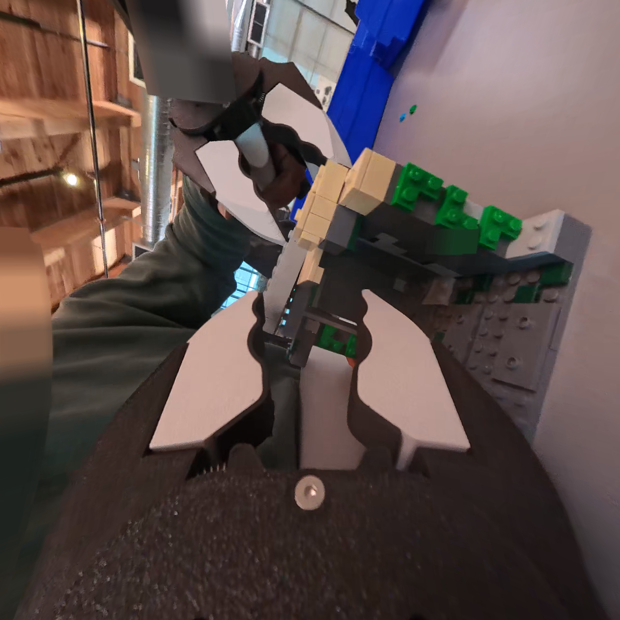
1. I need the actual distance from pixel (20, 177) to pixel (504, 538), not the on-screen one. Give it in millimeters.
4146 mm.
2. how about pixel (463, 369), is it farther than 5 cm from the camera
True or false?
True.
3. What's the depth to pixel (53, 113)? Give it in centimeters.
244.0 cm.
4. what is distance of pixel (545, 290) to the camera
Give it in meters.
0.100 m.
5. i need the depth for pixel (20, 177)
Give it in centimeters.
261.6 cm.
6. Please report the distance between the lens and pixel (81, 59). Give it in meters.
2.821 m.
